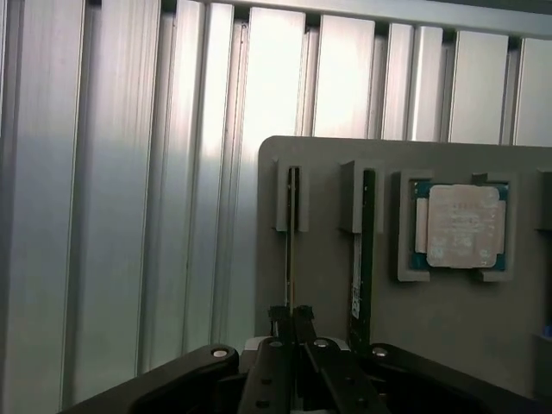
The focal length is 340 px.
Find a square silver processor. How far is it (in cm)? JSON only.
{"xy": [462, 237], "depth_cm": 17.5}
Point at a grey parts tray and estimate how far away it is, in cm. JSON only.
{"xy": [474, 321], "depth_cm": 19.0}
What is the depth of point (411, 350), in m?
0.19
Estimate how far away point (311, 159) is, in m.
0.18
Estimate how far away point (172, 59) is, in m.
0.19
